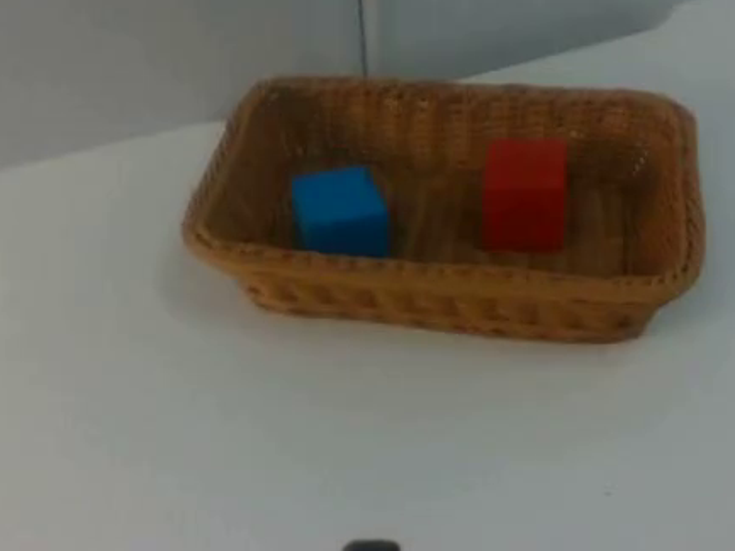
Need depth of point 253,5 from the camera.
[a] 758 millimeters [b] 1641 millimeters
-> [a]
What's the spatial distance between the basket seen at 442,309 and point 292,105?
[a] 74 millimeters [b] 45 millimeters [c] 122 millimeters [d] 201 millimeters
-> [d]
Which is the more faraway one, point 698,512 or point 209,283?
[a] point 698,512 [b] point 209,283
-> [b]
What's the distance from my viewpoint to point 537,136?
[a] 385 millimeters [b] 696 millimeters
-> [b]
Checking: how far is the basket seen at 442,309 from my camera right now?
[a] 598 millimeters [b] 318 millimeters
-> [a]
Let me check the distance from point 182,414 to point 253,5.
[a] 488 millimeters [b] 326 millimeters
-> [b]
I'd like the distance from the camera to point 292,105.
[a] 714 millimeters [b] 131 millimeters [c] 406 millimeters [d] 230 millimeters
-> [a]
